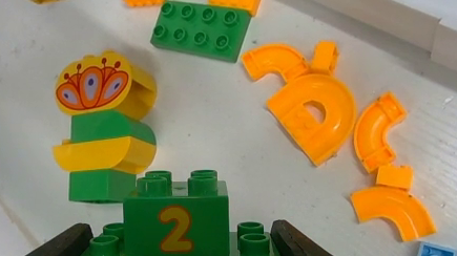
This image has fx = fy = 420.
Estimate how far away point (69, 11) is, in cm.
33.2
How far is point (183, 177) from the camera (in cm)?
27.1
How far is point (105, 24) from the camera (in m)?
0.314
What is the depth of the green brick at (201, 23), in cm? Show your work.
Actual size ≈ 3.2 cm
Endpoints: (195, 55), (205, 4)
Size in the image = √((205 - 195)² + (55 - 4)²) = 52 px
Distance from the camera = focal length · actual size / size in the image = 420 · 3.2 / 52 = 25.8 cm
